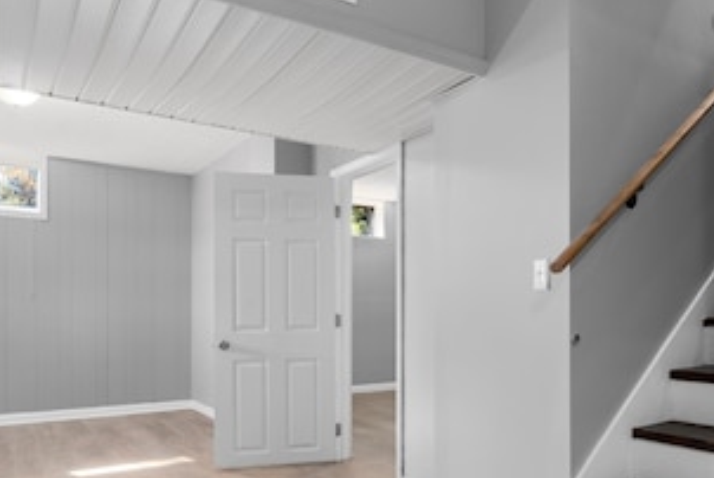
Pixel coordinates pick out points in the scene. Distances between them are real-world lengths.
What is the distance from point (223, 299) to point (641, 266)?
2.91m

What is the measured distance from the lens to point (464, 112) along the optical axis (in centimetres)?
292

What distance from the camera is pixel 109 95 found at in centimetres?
313

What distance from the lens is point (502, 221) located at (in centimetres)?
263

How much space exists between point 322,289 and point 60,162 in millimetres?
3616

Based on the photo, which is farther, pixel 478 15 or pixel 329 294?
pixel 329 294

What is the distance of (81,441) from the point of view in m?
5.28

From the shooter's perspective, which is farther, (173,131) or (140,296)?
(140,296)

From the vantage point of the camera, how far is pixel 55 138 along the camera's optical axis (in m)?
5.97

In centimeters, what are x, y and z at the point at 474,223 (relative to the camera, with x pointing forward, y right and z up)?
(279, 55, 6)

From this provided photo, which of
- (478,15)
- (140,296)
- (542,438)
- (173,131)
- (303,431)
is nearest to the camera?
(542,438)

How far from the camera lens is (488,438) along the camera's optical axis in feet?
8.46

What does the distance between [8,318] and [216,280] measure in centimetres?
307

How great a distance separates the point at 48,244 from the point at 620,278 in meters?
5.85

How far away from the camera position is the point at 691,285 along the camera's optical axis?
2.64 m

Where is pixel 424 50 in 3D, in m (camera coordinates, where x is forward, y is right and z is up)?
(2.64, 0.30, 0.77)

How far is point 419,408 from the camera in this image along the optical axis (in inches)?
142

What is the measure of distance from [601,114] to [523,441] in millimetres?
1368

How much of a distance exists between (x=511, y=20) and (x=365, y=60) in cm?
66

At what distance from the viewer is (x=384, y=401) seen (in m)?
7.11

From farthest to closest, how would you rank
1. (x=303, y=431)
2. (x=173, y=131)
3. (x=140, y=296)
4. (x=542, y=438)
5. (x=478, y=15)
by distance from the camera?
(x=140, y=296) > (x=173, y=131) > (x=303, y=431) > (x=478, y=15) > (x=542, y=438)

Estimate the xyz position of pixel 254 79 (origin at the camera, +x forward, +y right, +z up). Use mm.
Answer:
(2907, -431, 690)
